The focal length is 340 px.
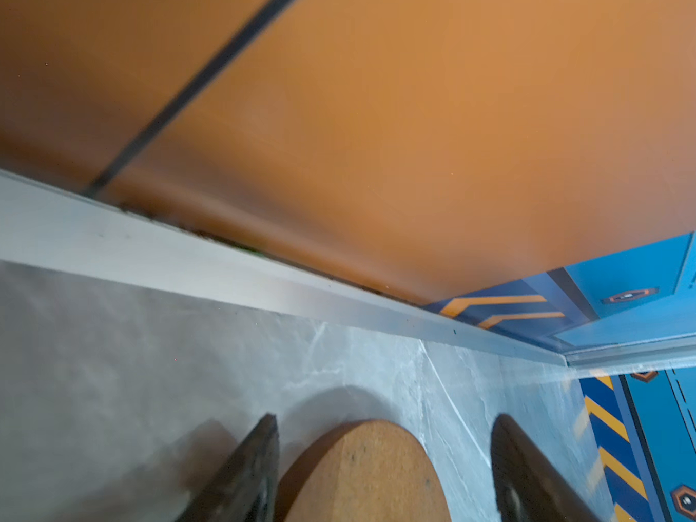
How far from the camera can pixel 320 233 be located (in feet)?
0.473

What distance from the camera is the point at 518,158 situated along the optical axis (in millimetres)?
103

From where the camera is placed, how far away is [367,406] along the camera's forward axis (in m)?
0.150

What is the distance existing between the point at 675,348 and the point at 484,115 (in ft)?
2.431

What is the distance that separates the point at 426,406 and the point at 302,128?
0.498 ft

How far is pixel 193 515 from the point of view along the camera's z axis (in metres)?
0.069

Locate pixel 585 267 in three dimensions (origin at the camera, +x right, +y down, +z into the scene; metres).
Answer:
(0.150, 0.004, 0.202)

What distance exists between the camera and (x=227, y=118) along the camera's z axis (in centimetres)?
8.7

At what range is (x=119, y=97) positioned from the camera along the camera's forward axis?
8.1cm

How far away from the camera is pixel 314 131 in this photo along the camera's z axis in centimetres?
9.1

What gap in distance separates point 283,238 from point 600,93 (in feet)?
0.386

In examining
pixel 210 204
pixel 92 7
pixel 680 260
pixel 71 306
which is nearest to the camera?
pixel 92 7

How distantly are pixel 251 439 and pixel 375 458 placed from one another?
0.193 feet

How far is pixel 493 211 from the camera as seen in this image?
133 millimetres

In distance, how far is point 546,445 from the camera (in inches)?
13.24

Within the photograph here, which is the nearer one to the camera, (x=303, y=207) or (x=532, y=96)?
(x=532, y=96)

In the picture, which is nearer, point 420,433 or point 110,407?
point 110,407

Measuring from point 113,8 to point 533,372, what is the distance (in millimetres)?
425

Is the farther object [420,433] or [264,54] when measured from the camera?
[420,433]

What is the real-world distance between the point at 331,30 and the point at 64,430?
9.3 cm

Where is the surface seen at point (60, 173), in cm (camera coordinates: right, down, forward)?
(-7.8, -2.3, 10.4)

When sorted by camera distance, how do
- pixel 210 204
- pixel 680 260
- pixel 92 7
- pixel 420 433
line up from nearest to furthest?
pixel 92 7 < pixel 210 204 < pixel 420 433 < pixel 680 260

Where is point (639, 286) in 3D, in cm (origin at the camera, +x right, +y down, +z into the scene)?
(23.2, 1.9, 24.9)
